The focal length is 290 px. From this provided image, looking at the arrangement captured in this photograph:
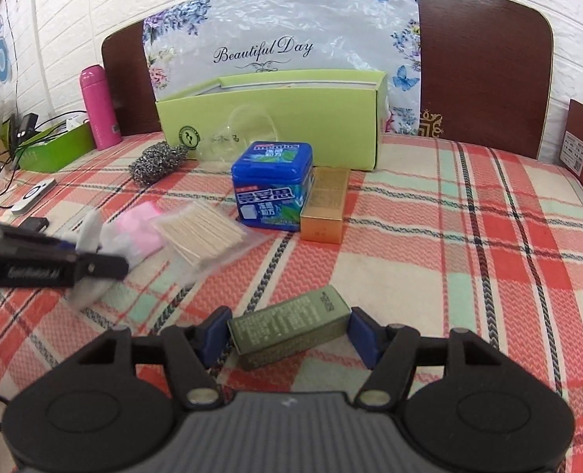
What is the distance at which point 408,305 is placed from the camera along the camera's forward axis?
169 millimetres

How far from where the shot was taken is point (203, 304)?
0.597ft

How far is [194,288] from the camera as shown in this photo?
19.3cm

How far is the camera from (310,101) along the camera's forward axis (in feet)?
0.872

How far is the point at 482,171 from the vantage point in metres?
0.283

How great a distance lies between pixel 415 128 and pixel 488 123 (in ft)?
0.382

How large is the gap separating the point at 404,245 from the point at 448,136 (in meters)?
0.270

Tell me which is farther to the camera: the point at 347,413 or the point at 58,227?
the point at 58,227

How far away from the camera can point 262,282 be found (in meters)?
0.193

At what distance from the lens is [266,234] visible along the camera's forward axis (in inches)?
9.16

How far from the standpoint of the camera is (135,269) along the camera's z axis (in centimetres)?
21.2

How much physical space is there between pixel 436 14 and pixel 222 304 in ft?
1.413

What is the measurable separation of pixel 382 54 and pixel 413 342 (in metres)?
0.397

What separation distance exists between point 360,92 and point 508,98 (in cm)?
26.2

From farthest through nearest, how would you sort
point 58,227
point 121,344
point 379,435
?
point 58,227
point 121,344
point 379,435

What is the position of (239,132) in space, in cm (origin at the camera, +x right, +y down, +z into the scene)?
(-5.9, -11.9, 31.8)

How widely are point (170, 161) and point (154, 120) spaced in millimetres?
298

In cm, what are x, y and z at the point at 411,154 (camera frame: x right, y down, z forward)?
(14.5, -9.9, 32.4)

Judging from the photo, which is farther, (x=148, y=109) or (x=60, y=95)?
(x=60, y=95)

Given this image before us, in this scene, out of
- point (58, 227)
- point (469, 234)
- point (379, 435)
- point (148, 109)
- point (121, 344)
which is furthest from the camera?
point (148, 109)

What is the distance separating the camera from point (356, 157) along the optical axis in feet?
0.953

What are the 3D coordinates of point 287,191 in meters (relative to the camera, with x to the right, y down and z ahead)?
(-0.003, -0.032, 0.211)
